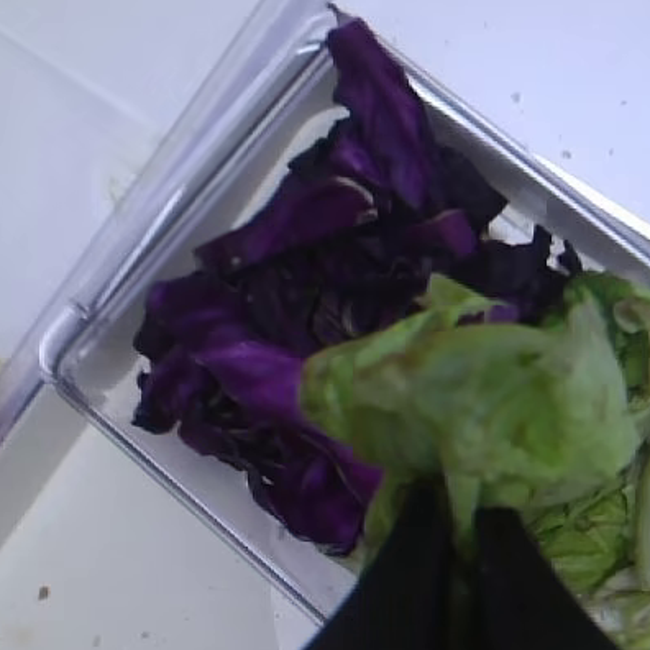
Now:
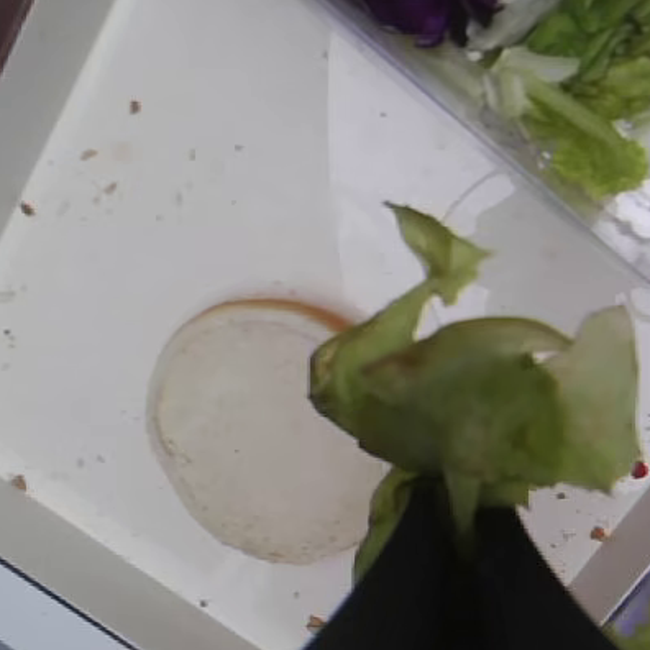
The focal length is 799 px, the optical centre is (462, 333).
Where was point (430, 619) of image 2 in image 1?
on the gripper
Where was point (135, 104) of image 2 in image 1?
[44, 589]
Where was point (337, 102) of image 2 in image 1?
[250, 589]
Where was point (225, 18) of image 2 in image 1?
[148, 509]
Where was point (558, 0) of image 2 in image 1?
hidden
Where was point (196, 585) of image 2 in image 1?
out of view
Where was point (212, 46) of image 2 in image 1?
[131, 534]
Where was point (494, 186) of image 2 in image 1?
out of view
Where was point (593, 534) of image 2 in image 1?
out of view
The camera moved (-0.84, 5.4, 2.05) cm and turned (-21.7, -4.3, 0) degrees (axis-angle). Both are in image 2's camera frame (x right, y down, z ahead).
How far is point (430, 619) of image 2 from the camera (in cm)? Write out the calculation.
Match in image 1: it moves with the camera, so can't triangulate
Estimated depth ≈ 8.4 cm
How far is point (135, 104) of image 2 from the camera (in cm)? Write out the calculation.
Match in image 1: (44, 589)
Lens distortion: small
Corrected for the turn = (44, 589) rotated by (21.7, 4.3, 0) degrees = (134, 275)
Shift in y = 275 - 104 = 171 px
Pixels from centre = 275 - 333 = -58 px
Depth = (focal length × move down - pixels from centre × move ahead) / shift = (799 × 5.4 - (-58) × 2.05) / 171 = (4314.6 - (-118.9)) / 171 = 4433.5 / 171 = 25.9 cm
